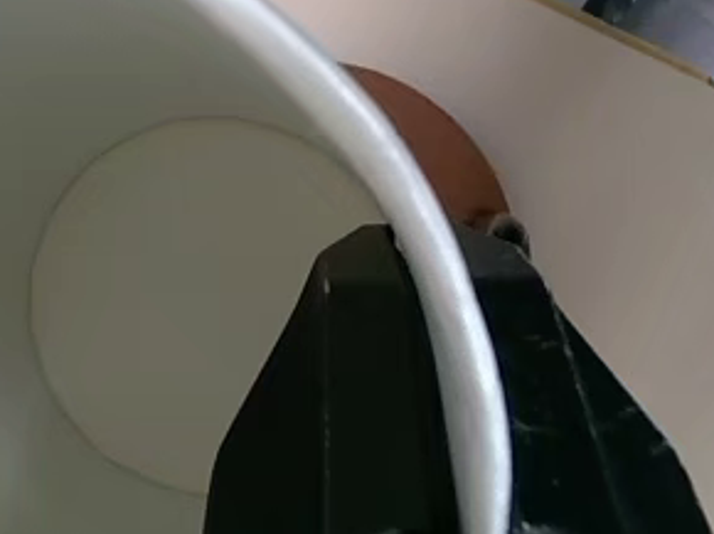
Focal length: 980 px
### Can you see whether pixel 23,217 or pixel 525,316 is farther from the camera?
pixel 23,217

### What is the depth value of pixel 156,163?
12.1 cm

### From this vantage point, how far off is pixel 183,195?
12.2 cm

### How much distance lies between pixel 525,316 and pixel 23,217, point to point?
7.5 cm

